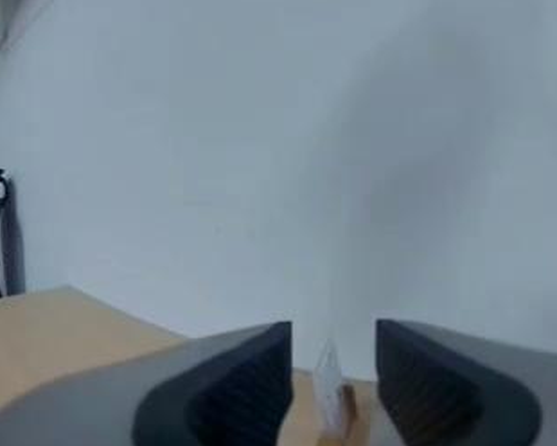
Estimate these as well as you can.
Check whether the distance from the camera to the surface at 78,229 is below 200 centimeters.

Yes

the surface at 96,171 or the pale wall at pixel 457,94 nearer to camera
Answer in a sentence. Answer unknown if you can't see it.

The pale wall at pixel 457,94 is nearer the lens.

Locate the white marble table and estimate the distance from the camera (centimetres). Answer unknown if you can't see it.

unknown

